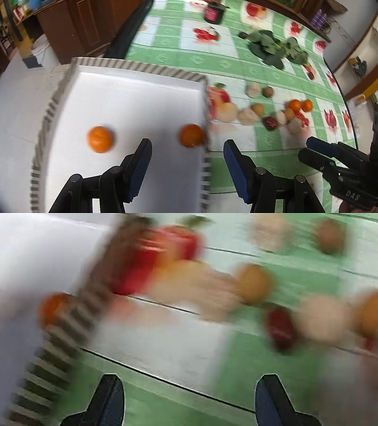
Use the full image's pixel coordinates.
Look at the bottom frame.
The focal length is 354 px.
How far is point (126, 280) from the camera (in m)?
0.256
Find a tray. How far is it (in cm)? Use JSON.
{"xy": [20, 243], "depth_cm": 30.9}
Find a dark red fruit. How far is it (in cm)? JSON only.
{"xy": [281, 327], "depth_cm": 17.9}
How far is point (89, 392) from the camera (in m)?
0.219
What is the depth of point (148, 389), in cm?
20.6
